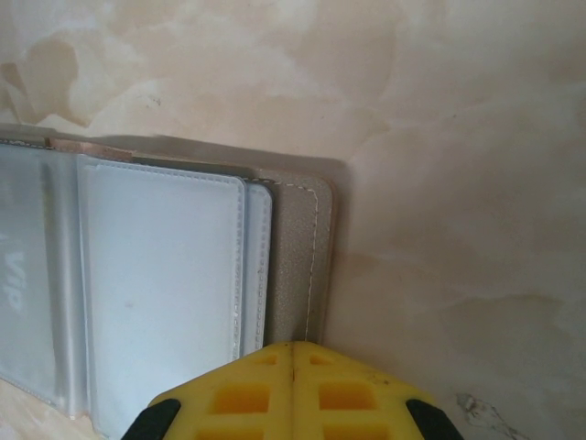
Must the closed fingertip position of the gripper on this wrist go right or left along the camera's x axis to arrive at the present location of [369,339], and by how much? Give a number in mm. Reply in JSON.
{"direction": "right", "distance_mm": 18}

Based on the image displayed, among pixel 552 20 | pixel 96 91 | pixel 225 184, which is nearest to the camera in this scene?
pixel 552 20

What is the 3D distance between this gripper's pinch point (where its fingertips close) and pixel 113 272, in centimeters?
6.1

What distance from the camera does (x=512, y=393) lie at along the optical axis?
0.076 meters

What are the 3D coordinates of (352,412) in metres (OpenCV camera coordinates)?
(0.010, 0.032, 0.060)

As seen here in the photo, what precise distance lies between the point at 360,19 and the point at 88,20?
8.3cm

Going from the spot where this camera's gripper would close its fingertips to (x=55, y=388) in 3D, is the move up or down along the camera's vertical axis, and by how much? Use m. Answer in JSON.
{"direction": "down", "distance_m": 0.026}

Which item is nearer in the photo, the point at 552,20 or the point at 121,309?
the point at 552,20

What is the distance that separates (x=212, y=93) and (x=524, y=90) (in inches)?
2.75

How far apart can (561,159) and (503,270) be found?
0.078ft

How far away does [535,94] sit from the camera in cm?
6.6

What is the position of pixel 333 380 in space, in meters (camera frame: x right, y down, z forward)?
(0.008, 0.031, 0.071)

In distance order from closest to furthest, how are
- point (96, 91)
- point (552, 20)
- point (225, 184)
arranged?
point (552, 20) → point (225, 184) → point (96, 91)

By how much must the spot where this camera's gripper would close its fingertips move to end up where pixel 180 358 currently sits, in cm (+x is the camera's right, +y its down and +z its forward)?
(-3.3, 0.4, 1.1)

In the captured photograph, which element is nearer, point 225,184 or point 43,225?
point 225,184

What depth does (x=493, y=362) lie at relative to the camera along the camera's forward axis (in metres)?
0.077

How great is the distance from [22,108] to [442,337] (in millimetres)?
152

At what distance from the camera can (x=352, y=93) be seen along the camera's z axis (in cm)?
7.9

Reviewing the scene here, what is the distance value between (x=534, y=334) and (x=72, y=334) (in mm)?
135

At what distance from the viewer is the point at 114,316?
0.367 ft

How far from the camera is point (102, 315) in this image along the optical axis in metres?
0.115

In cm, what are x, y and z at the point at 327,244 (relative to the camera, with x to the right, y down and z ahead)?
(0.8, 0.5, 8.5)

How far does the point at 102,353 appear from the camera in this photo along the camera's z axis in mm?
118

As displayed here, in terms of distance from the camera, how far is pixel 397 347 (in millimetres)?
85

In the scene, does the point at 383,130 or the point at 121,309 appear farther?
the point at 121,309

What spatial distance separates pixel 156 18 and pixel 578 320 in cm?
12.1

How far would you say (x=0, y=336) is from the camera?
14.4 cm
